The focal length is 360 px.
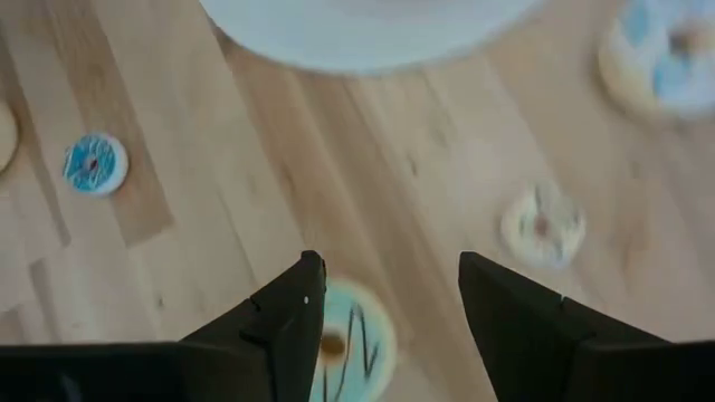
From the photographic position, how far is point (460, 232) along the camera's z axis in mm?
243

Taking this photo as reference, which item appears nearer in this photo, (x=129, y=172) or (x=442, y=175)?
(x=442, y=175)

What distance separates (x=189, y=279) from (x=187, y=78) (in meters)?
0.160

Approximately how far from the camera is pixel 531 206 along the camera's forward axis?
0.728 feet

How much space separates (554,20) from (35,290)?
1.465 ft

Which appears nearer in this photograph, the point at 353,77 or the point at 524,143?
the point at 524,143

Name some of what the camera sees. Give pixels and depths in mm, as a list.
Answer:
- light green donut [349, 342]: 219 mm
- tiny pale donut [542, 223]: 221 mm

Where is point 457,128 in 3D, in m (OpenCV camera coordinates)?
(0.069, -0.052, 0.252)

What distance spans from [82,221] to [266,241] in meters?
0.160

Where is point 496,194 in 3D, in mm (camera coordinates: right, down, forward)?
(93, -6, 242)

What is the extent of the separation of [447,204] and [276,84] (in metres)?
0.157

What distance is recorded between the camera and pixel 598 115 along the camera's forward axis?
0.781 ft

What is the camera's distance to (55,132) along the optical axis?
30.6cm

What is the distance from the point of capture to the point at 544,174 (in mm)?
239

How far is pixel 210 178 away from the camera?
0.277 meters

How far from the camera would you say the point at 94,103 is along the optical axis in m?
0.303

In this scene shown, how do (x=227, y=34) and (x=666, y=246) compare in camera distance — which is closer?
(x=666, y=246)

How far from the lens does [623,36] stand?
214 millimetres
